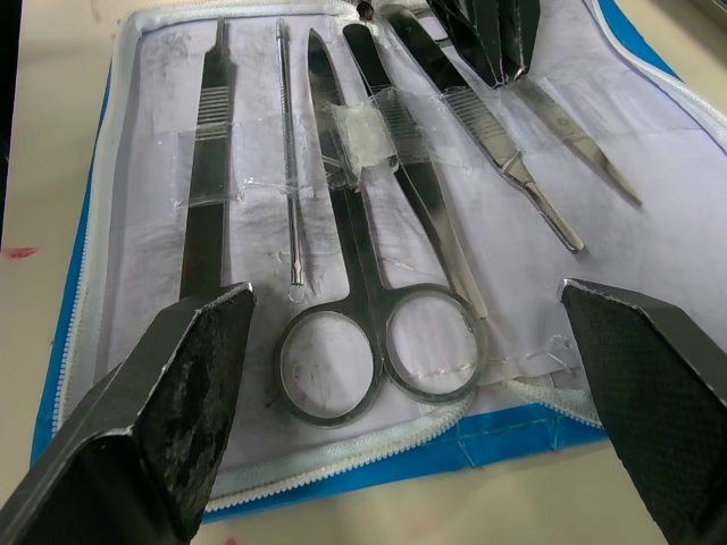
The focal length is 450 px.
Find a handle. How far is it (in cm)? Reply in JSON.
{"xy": [561, 227], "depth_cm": 11.6}
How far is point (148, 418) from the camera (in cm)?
5.7
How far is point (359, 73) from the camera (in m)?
0.153
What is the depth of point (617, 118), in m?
0.138
